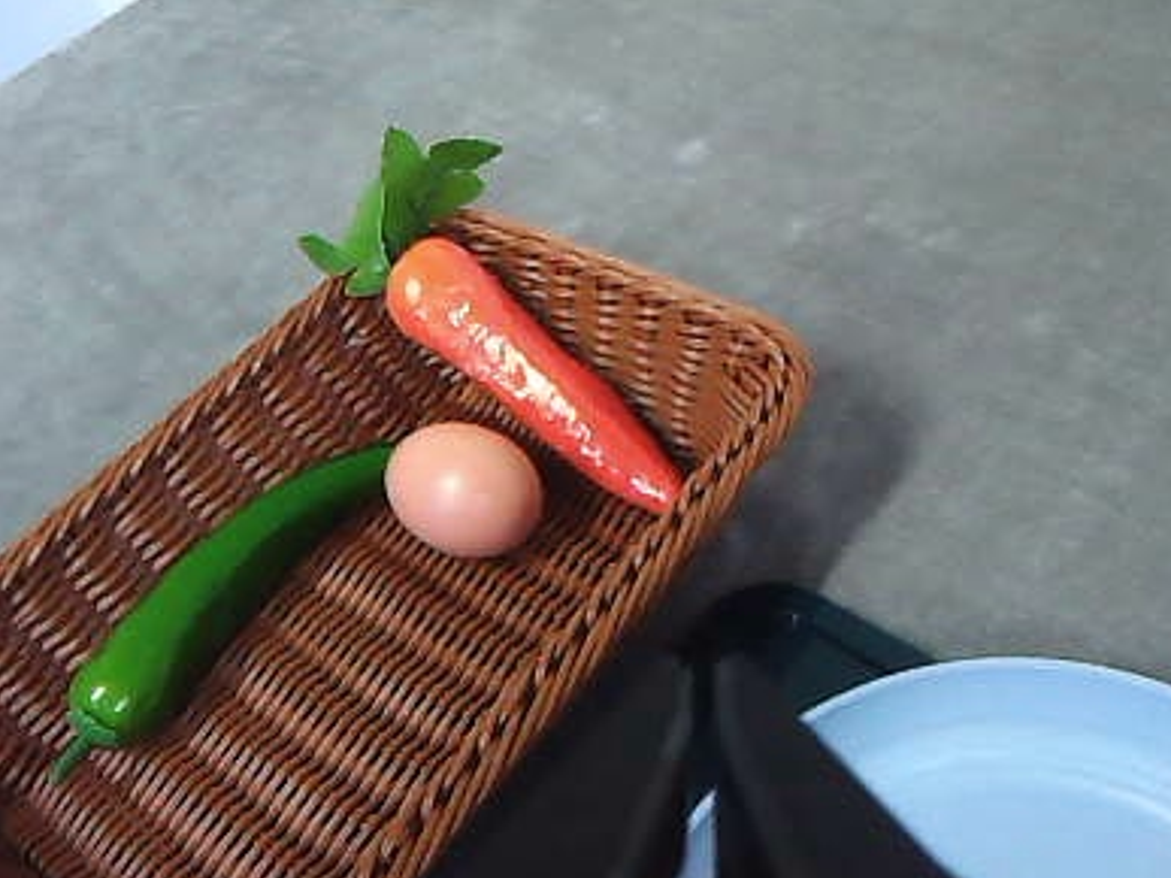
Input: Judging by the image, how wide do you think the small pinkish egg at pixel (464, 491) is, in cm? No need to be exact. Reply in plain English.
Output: From the image, the width of the small pinkish egg at pixel (464, 491) is estimated at 5 cm.
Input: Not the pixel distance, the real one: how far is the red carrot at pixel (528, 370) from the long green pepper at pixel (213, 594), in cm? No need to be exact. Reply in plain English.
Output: The vector from the red carrot at pixel (528, 370) to the long green pepper at pixel (213, 594) has a length of 12 cm.
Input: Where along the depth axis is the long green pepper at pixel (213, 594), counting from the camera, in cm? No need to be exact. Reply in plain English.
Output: From the lens, the long green pepper at pixel (213, 594) is about 44 cm away.
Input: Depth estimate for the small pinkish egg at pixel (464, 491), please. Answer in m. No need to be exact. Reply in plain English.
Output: Seen from the camera, the small pinkish egg at pixel (464, 491) lies at a depth of 0.44 m.
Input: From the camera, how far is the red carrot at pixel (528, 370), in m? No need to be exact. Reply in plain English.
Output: The distance between the lens and the red carrot at pixel (528, 370) is 0.47 m.
